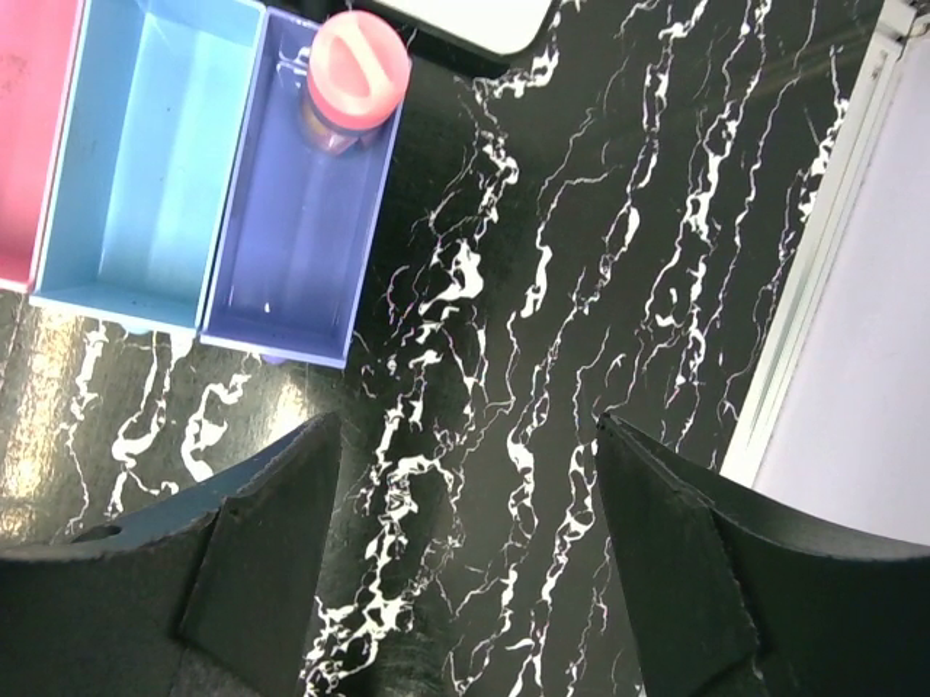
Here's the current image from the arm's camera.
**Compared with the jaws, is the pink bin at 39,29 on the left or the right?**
Left!

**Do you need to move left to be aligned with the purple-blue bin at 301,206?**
Yes.

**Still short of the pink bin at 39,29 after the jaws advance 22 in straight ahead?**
No.

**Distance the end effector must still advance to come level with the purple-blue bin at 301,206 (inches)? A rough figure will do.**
Approx. 9 in.

